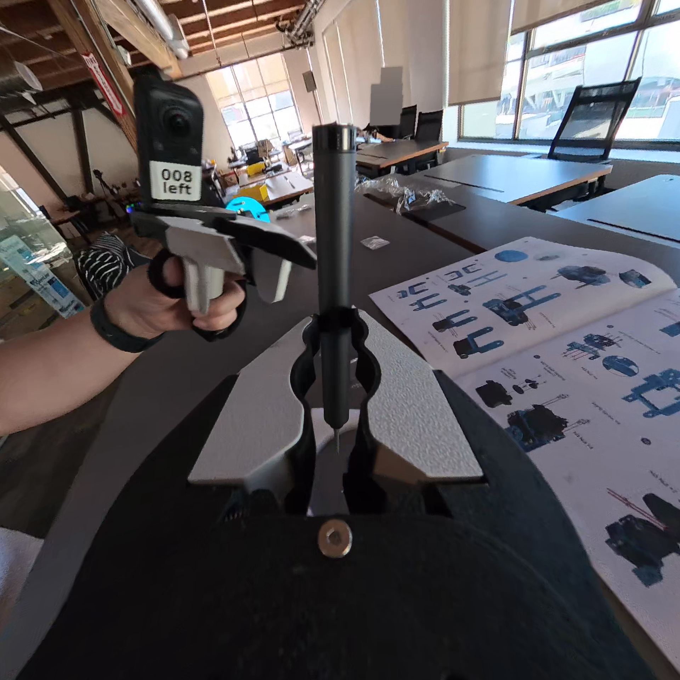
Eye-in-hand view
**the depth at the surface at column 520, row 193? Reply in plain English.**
The distance between the lens and the surface at column 520, row 193 is 1608 mm.

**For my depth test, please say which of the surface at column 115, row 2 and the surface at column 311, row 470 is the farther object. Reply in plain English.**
Ranking the surface at column 115, row 2 and the surface at column 311, row 470 by depth, the farther comes out as the surface at column 115, row 2.

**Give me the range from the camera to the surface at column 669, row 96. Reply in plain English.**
From the look of it, the surface at column 669, row 96 is 2410 mm from the camera.

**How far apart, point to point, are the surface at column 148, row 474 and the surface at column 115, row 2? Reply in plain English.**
The actual distance between the surface at column 148, row 474 and the surface at column 115, row 2 is close to 6038 mm.

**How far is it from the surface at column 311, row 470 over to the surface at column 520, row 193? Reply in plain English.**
Taking depth into account, the surface at column 311, row 470 and the surface at column 520, row 193 are 1956 mm apart.

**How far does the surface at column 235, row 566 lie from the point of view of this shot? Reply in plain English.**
The z-distance from the camera to the surface at column 235, row 566 is 47 mm.

